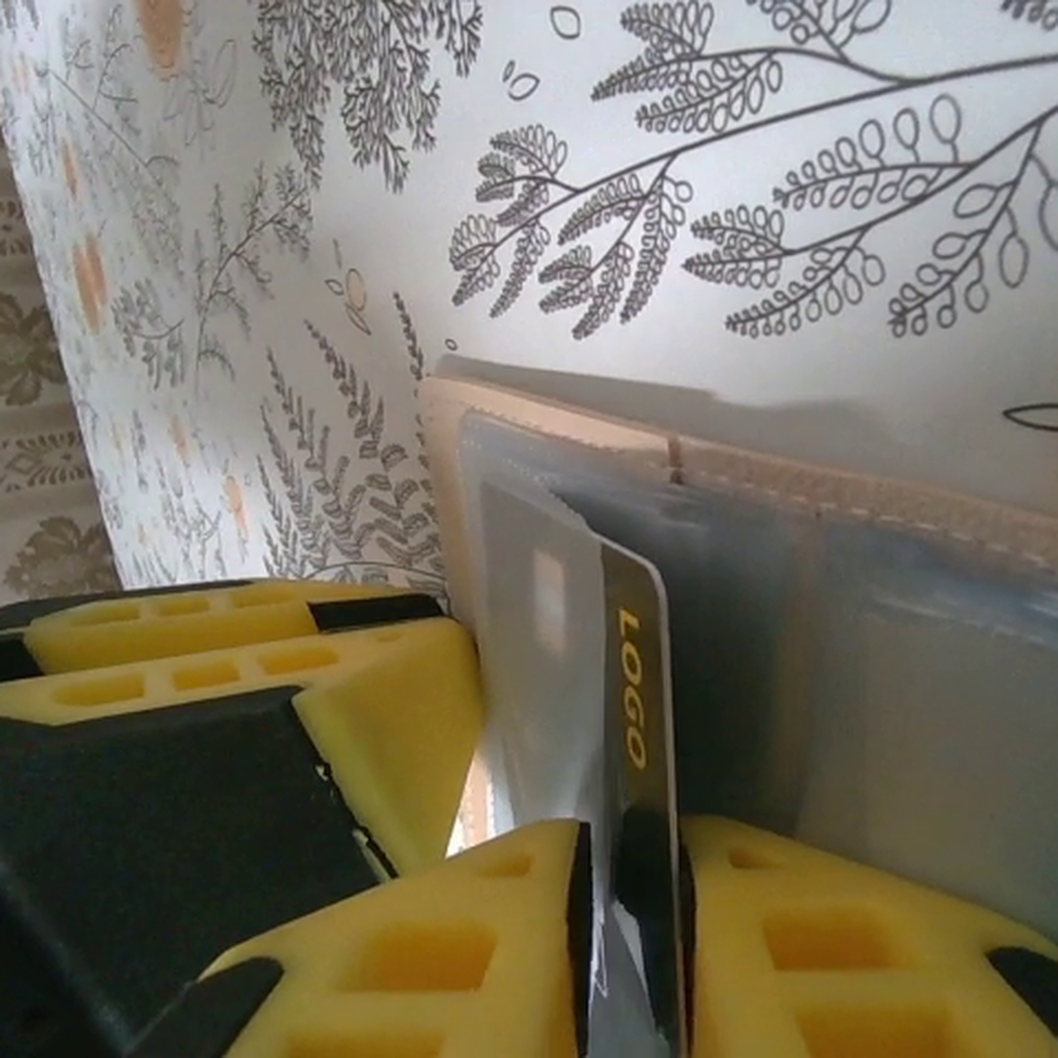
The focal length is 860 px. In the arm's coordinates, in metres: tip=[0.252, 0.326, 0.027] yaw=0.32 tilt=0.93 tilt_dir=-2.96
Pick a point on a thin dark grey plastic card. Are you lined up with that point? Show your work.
Thin dark grey plastic card: at (640, 682)
Where the gripper would land if lowered vertically: (632, 856)
Error right in the image ≈ 0.001 m
Error up in the image ≈ 0.021 m
Image right, in the arm's axes = (cos(yaw), sin(yaw)) = (cos(0.32), sin(0.32)) = (0.949, 0.315)
Image up, in the arm's axes = (-sin(yaw), cos(yaw)) = (-0.315, 0.949)
Move = error right · image right + error up · image up = 0.001 · (0.949, 0.315) + 0.021 · (-0.315, 0.949) = (-0.006, 0.020) m
Target = tip + move = (0.252, 0.326) + (-0.006, 0.020) = (0.246, 0.346) m
Length of the move = √((-0.006)² + 0.020²) = 0.021 m
Lined up (within 0.02 m)? 0.021 ≥ 0.02, so no
